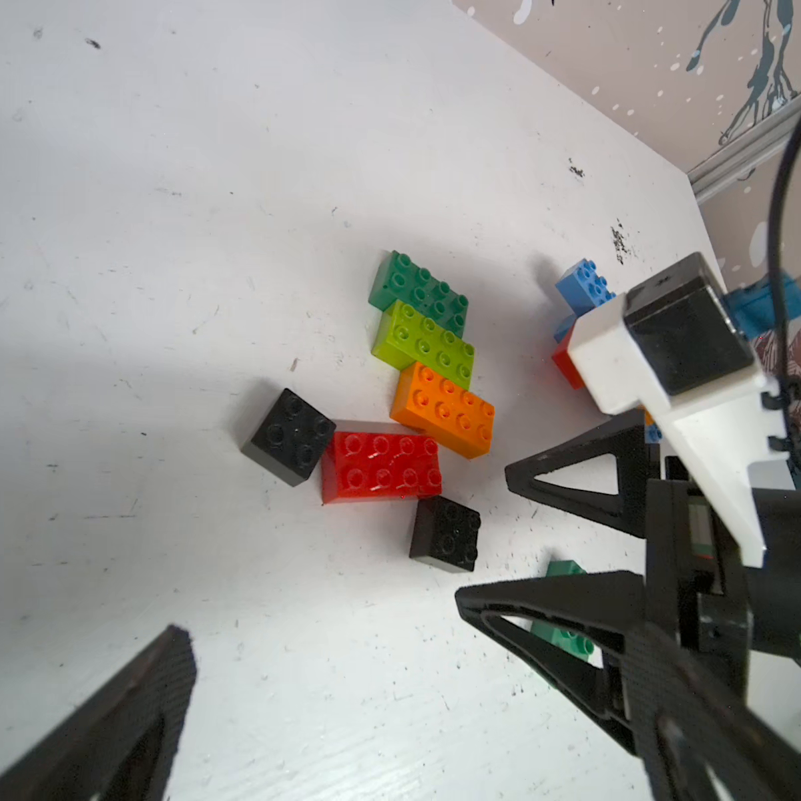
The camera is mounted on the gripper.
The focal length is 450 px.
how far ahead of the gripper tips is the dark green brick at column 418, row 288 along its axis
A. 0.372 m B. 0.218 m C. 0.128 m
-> B. 0.218 m
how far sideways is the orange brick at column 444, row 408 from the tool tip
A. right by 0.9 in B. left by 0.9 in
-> A. right by 0.9 in
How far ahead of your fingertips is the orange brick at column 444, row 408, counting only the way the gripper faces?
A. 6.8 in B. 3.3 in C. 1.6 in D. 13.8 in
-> A. 6.8 in
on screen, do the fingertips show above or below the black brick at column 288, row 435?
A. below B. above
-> A. below
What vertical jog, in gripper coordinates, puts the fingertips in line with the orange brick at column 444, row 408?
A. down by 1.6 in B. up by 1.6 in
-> A. down by 1.6 in
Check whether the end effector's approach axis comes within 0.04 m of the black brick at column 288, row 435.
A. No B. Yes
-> A. No
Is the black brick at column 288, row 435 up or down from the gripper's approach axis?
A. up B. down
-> B. down
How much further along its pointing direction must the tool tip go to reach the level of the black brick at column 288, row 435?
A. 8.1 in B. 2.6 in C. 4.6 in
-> C. 4.6 in
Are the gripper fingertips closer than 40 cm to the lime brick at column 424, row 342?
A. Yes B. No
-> A. Yes
